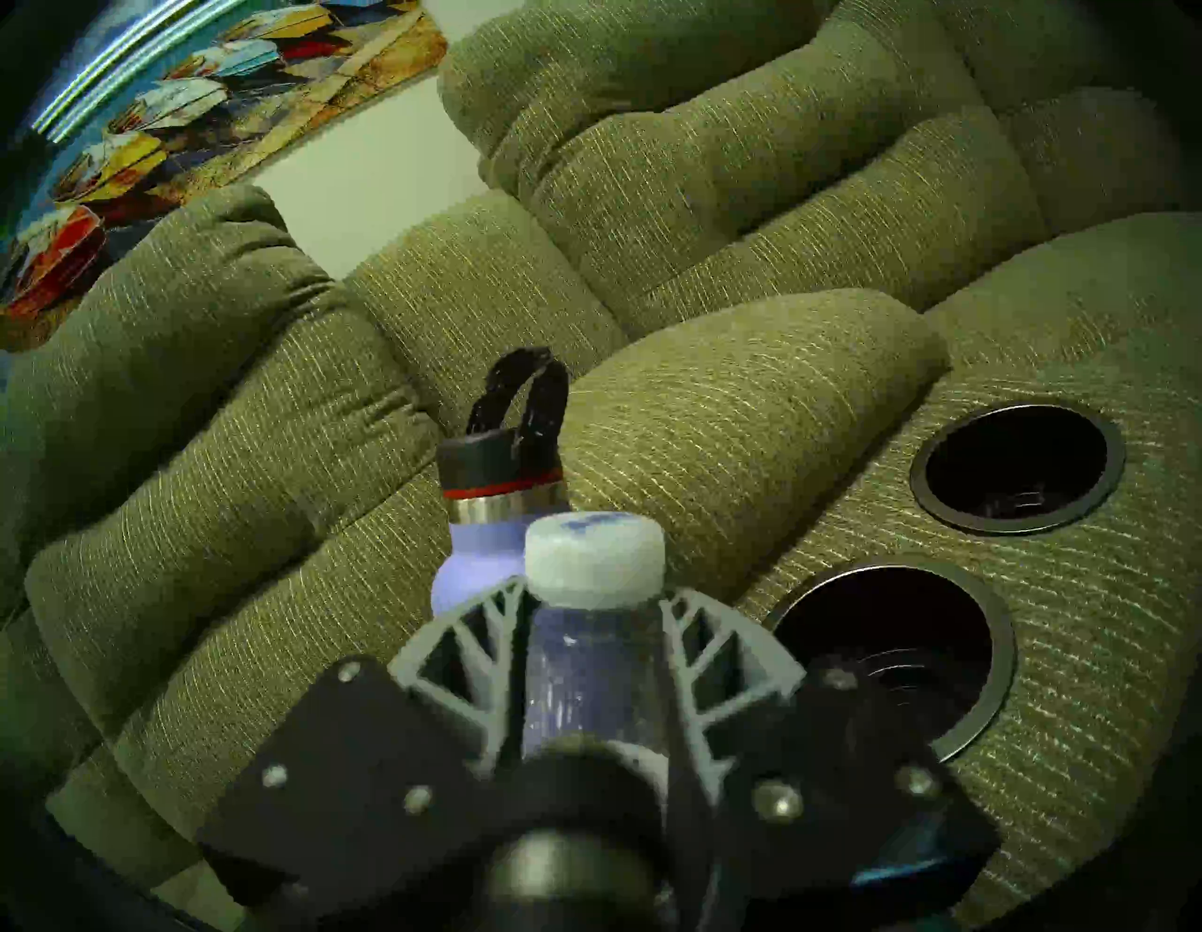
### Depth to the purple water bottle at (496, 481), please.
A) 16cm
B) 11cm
A

